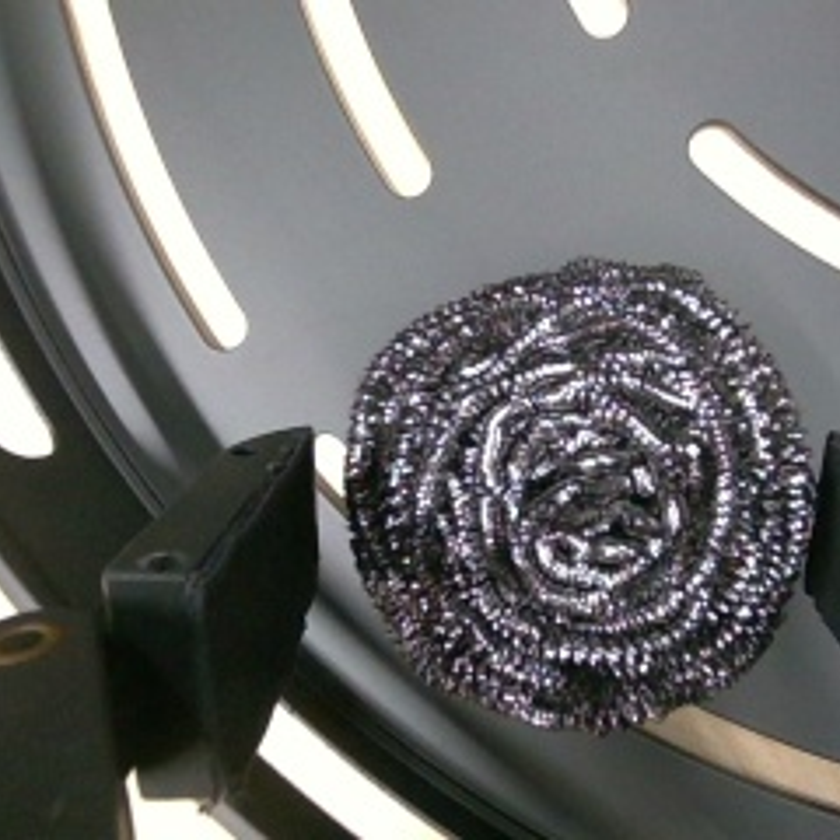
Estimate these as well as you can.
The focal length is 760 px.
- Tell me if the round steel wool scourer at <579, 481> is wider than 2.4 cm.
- yes
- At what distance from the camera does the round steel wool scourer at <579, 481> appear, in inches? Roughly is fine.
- 3 in
